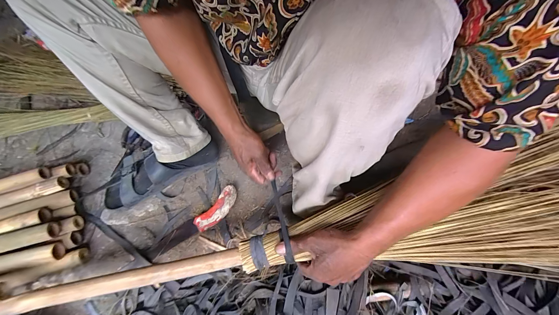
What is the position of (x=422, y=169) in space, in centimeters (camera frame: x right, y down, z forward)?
(18.4, 1.6, 30.7)

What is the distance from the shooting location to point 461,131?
280mm

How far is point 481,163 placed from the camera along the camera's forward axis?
268 millimetres

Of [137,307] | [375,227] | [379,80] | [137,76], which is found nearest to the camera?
[379,80]

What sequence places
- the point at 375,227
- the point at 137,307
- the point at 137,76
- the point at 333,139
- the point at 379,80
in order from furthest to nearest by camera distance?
the point at 137,307, the point at 137,76, the point at 375,227, the point at 333,139, the point at 379,80

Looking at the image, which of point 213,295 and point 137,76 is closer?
point 137,76

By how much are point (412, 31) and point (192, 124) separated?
1.636 ft

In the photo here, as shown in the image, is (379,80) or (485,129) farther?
(485,129)

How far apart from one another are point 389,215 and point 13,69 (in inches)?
51.43

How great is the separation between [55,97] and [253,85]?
31.10 inches

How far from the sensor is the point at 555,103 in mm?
227

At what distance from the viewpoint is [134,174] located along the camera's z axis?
584mm

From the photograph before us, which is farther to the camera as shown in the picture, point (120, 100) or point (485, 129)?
point (120, 100)

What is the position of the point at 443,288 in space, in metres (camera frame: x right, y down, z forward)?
(0.340, 0.271, 0.495)

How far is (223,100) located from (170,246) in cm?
36.4

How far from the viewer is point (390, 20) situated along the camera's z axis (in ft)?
0.519

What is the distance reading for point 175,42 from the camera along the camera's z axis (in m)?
0.361

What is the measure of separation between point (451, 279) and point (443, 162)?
1.182ft

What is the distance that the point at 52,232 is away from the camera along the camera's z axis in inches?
20.09

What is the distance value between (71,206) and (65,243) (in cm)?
8.9

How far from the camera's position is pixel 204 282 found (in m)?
0.556

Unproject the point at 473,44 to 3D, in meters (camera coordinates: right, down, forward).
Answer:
(0.174, -0.102, 0.214)

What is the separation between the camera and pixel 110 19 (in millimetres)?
382
